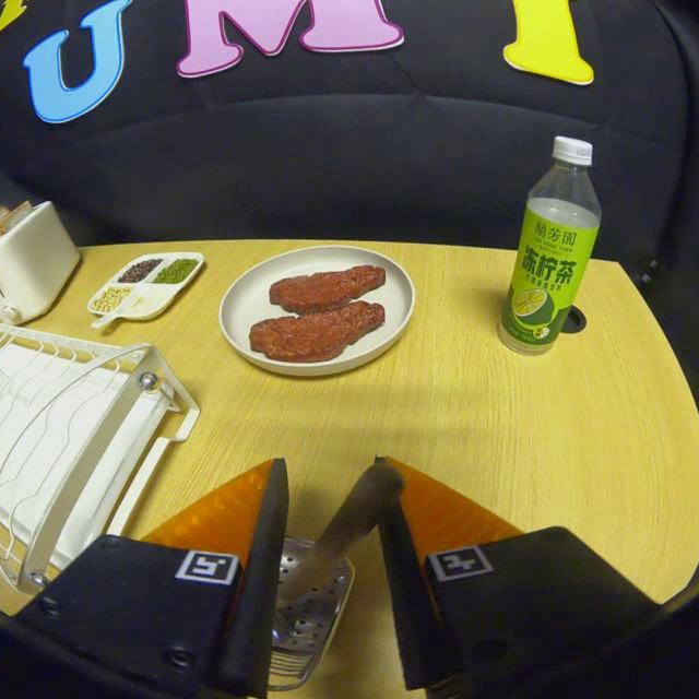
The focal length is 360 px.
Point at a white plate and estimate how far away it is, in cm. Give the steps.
Position in the image: (248, 307)
Endpoints: (221, 328), (414, 293)
Apparent span = √((414 - 221)² + (328 - 293)²) = 196 px
True span ≈ 19.4 cm
Depth = focal length · true span / apparent span = 360 · 19.4 / 196 = 35.6 cm
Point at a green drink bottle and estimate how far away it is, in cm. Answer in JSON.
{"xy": [564, 205], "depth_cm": 19.9}
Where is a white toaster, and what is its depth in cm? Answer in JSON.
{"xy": [39, 265], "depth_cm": 42.8}
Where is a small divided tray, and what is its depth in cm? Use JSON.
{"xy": [145, 298], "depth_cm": 41.3}
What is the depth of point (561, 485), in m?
0.185
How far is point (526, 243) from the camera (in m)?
0.236
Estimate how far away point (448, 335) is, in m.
0.318
